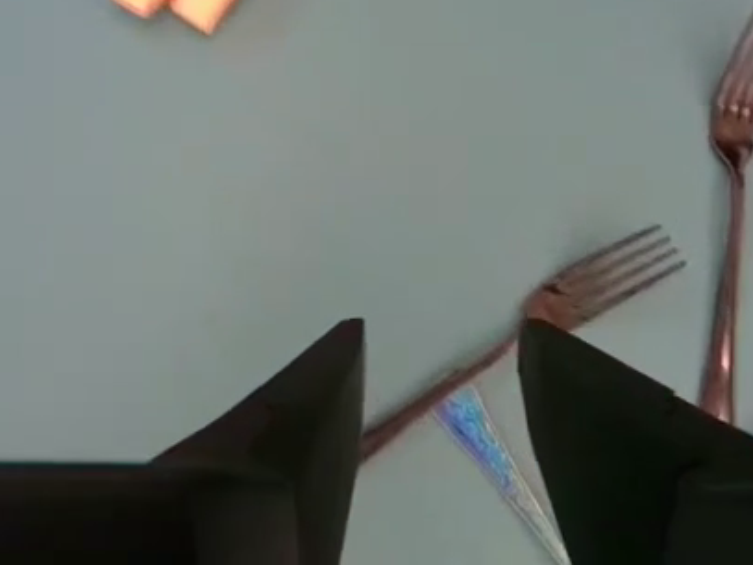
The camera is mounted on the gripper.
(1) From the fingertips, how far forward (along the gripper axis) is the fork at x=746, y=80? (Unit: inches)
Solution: 8 inches
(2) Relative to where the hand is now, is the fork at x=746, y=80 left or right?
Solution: Right
